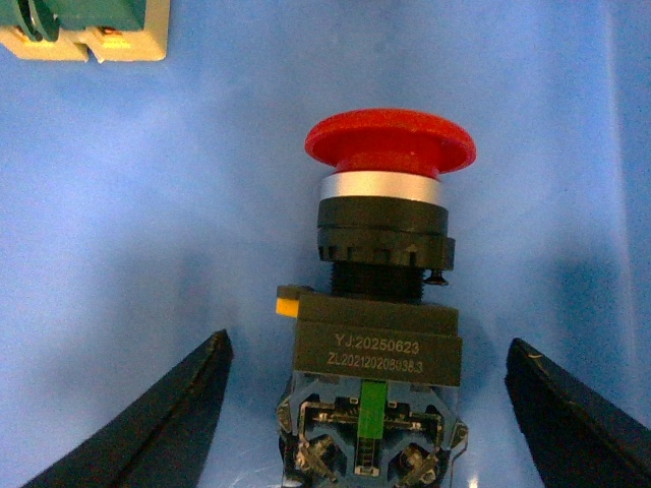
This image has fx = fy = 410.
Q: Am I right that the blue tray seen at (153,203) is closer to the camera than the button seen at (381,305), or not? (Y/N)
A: N
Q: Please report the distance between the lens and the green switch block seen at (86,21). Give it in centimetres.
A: I'd estimate 9.9 cm.
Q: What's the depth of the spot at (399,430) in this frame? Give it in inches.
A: Its depth is about 3.1 in.
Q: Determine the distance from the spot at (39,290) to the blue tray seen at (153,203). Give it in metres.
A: Estimated: 0.039 m.
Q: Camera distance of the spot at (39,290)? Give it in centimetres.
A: Looks like 11.0 cm.
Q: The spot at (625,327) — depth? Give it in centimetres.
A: 10.8 cm.
